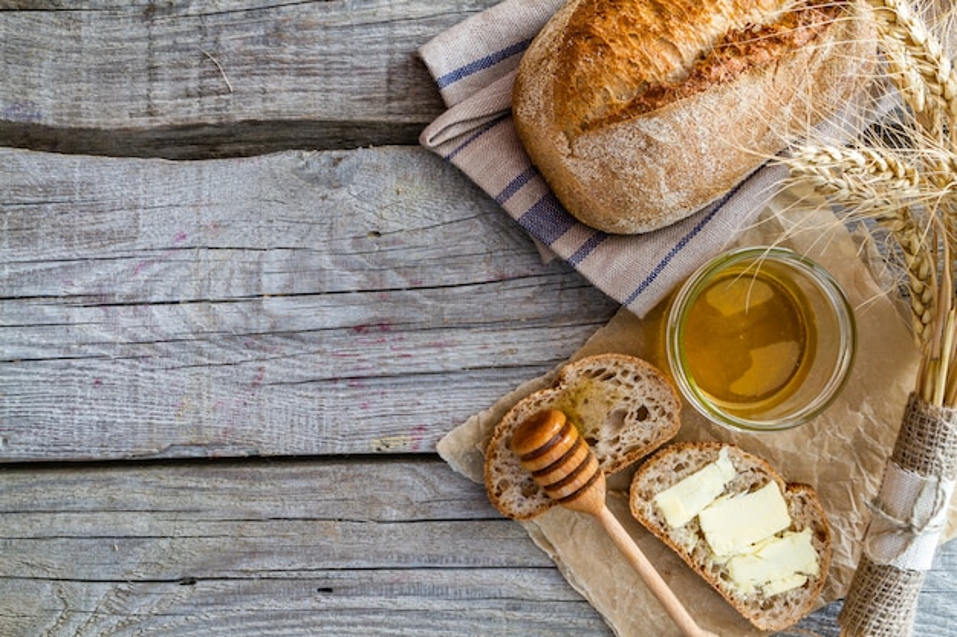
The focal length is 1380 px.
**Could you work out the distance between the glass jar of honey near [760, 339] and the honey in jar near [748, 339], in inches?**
0.2 inches

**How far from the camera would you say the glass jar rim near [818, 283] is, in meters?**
0.616 meters

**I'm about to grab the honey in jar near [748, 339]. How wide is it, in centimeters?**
6.6 centimeters

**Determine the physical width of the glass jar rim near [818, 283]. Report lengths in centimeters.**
8.5 centimeters

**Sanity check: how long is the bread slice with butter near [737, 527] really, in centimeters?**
10.0 centimeters

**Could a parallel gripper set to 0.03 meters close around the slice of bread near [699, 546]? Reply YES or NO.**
NO

